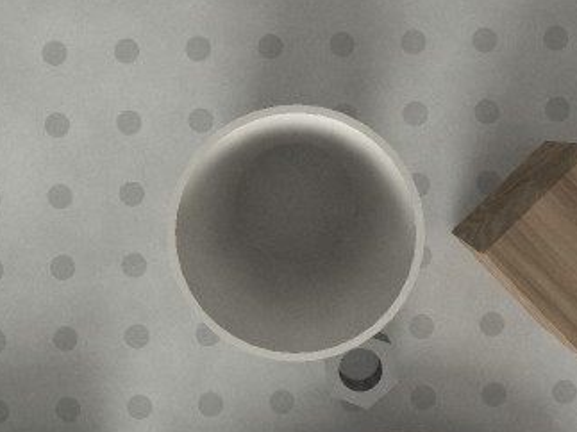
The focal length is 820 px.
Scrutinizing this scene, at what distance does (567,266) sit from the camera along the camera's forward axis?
0.335 metres

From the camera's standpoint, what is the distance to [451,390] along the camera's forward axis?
0.406 metres

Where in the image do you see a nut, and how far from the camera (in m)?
[367, 386], 0.395 m

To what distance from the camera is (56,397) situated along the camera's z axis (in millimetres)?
408

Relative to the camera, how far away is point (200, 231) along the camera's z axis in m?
0.326

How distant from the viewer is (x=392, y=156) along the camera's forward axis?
287 millimetres

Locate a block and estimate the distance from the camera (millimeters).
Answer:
(574, 245), 334 millimeters

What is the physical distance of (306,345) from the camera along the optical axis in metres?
0.302

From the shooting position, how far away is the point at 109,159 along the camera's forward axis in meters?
0.394

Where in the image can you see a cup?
(295, 232)
